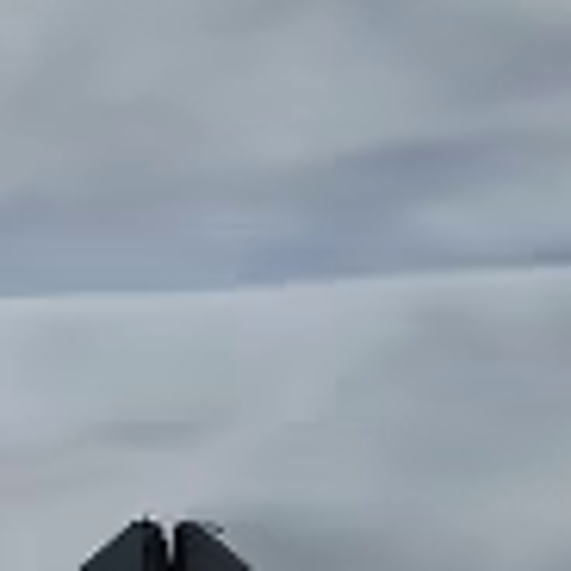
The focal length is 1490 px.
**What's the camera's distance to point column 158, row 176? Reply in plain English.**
The depth is 9.8 inches.

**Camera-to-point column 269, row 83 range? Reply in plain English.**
Depth: 10.1 inches.

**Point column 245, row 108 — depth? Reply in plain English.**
It's 10.1 inches away.

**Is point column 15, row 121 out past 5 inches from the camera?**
Yes.

